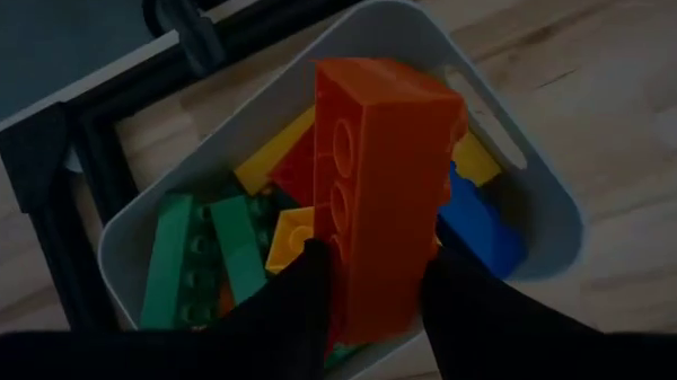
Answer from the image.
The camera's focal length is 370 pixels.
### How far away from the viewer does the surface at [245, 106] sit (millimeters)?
164 mm

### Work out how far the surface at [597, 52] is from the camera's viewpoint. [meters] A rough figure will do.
0.21 m

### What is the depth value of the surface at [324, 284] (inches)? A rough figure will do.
3 in

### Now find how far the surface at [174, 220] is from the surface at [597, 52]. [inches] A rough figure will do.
10 in

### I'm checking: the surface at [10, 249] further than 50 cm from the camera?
No

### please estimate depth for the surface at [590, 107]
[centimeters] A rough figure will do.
21 cm

